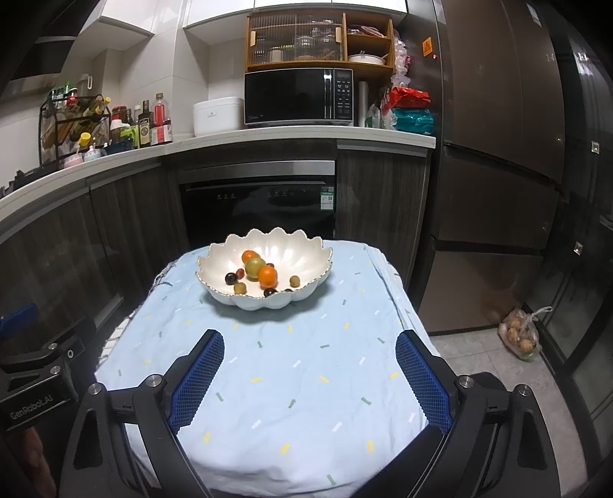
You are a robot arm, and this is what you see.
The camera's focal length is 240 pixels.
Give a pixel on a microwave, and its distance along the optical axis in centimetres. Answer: x=299, y=98, 74.8 centimetres
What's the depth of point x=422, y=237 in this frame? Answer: 80.4 centimetres.
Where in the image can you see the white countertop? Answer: x=268, y=134
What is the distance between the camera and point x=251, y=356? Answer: 32.4 centimetres.
